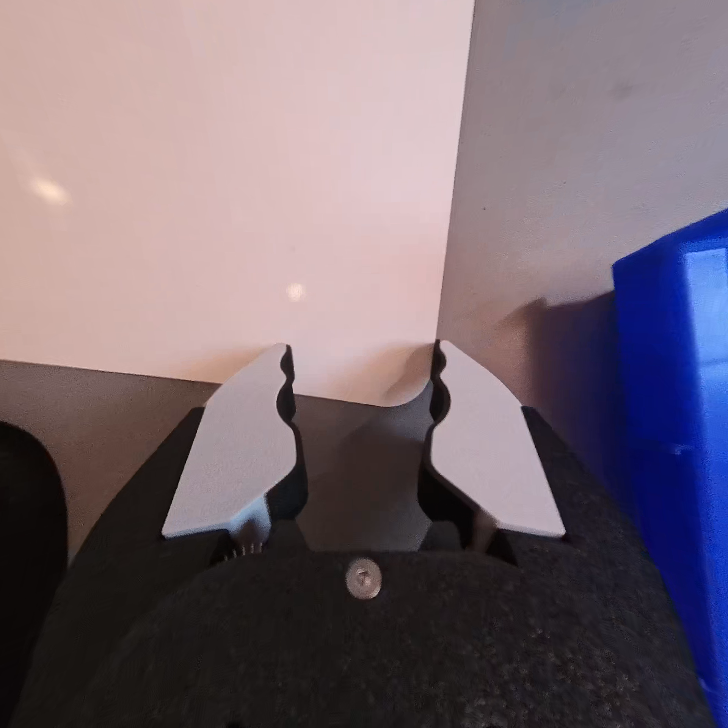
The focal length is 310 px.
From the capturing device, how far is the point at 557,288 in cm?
13.9

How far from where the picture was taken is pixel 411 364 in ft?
0.481

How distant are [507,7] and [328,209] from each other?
0.117 m

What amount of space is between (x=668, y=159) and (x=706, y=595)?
0.167 metres

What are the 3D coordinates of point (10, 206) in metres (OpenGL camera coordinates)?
(-0.185, 0.083, -0.160)

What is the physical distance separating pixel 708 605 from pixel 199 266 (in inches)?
9.14

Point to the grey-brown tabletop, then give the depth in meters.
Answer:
[571, 157], 0.136 meters

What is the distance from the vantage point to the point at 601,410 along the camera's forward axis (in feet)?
0.459

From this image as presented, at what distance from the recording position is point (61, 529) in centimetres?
16.3

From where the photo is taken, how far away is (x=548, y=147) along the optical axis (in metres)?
0.137

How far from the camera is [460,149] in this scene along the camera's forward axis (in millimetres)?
140

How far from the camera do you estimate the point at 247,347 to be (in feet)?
0.501

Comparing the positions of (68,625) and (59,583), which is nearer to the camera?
(68,625)

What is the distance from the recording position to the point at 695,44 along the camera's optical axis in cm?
13.0

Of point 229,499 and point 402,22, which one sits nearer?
point 229,499

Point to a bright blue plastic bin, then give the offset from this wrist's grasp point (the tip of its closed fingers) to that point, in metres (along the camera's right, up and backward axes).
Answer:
(673, 394), offset (0.098, -0.018, 0.048)

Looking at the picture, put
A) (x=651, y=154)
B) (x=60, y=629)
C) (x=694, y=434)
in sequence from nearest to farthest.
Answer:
(x=60, y=629)
(x=694, y=434)
(x=651, y=154)

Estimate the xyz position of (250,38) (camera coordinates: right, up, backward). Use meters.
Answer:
(-0.054, 0.156, -0.146)

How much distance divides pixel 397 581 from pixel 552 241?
15.1 cm
